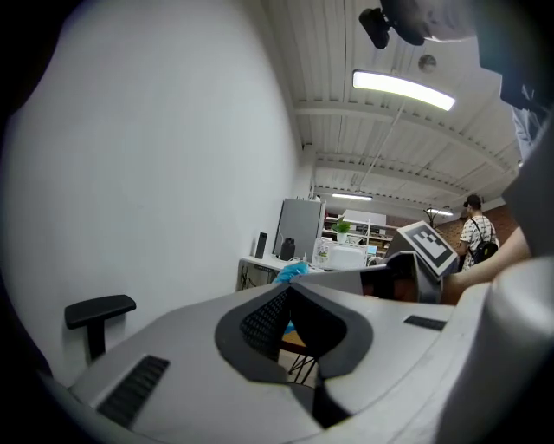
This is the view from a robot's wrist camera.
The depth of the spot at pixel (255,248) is 1.16 m.
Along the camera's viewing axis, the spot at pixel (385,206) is 3.55 m out.
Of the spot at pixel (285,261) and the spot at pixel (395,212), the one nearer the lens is the spot at pixel (285,261).
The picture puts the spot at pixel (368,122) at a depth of 1.54 m.
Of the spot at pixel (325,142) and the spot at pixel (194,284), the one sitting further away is the spot at pixel (325,142).
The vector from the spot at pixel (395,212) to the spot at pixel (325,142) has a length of 3.24 m.
